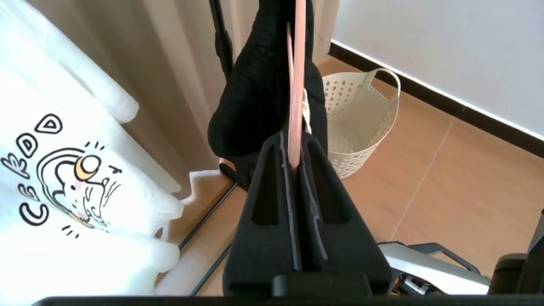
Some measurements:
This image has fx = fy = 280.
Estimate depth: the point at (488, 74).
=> Estimated at 1186 mm.
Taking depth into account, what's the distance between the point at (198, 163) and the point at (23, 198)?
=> approx 871 mm
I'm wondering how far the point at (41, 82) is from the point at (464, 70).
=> Around 1489 mm, point to point.
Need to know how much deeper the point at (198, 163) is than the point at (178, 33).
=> About 470 mm.
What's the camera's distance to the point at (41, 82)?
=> Roughly 405 mm from the viewpoint.
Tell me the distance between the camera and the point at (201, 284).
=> The point at (201, 284) sits about 1057 mm away.
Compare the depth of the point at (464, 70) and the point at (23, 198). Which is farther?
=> The point at (464, 70).
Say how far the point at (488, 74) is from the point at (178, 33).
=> roughly 1262 mm
